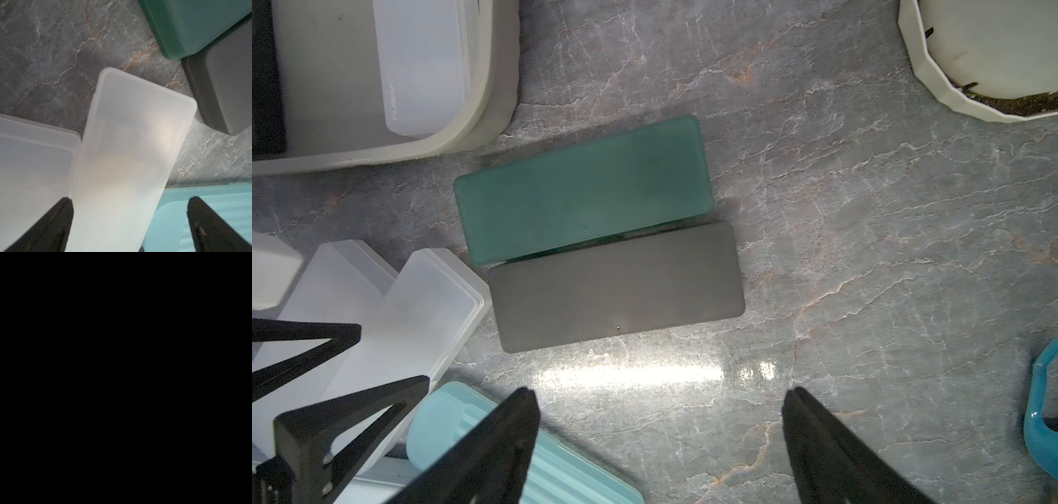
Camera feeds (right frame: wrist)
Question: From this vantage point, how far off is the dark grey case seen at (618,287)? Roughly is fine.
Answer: 21 cm

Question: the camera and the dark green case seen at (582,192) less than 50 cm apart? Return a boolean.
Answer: true

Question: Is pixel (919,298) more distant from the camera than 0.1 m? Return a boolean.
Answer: true

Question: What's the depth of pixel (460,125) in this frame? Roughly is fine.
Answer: 18 cm

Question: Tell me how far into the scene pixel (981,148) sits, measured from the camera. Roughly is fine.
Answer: 21 cm

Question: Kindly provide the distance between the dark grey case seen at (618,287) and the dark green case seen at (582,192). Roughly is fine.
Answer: 7 cm

